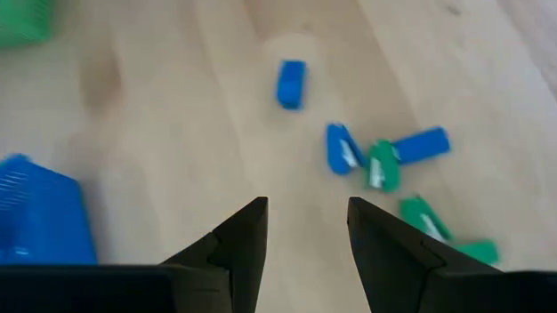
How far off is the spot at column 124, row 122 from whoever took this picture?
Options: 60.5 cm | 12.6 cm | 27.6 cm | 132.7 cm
27.6 cm

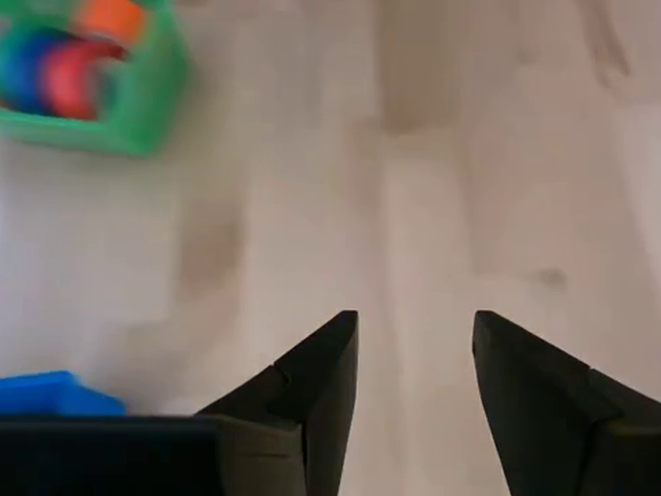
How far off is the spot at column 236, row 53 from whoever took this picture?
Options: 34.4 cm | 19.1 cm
34.4 cm

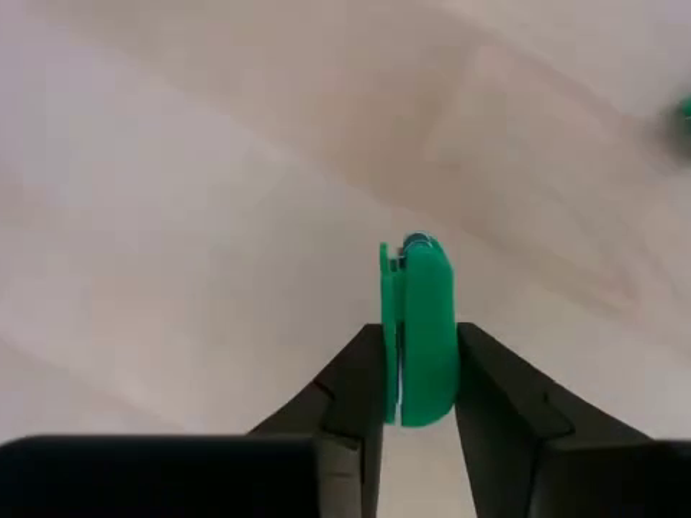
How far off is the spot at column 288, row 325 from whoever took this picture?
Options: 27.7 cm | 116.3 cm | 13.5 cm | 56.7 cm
13.5 cm

